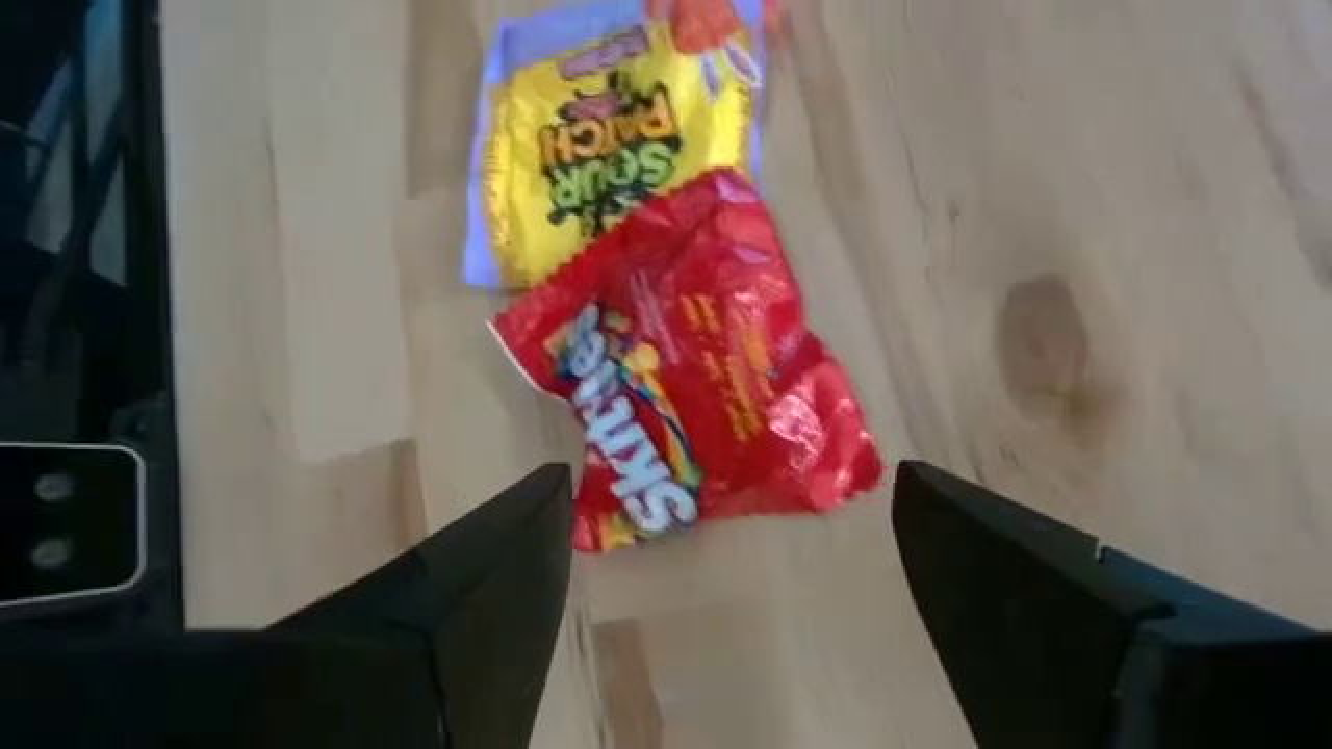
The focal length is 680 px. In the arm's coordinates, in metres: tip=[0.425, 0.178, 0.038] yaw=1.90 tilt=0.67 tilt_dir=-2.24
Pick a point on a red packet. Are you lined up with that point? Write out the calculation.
Red packet: pixel (698, 396)
Where the gripper would land, going straight down: (794, 493)
Offset right in the image: about -0.018 m
Offset up in the image: about 0.021 m
Image right, in the arm's axes = (cos(yaw), sin(yaw)) = (cos(1.90), sin(1.90)) = (-0.323, 0.946)
Image up, in the arm's axes = (-sin(yaw), cos(yaw)) = (-0.946, -0.323)
Move = offset right * image right + offset up * image up = -0.018 * (-0.323, 0.946) + 0.021 * (-0.946, -0.323) = (-0.014, -0.024) m
Target = tip + move = (0.425, 0.178) + (-0.014, -0.024) = (0.411, 0.154) m
Length of the move = sqrt((-0.014)^2 + (-0.024)^2) = 0.028 m
Lined up (within 0.02 m)? 0.028 >= 0.02, so no
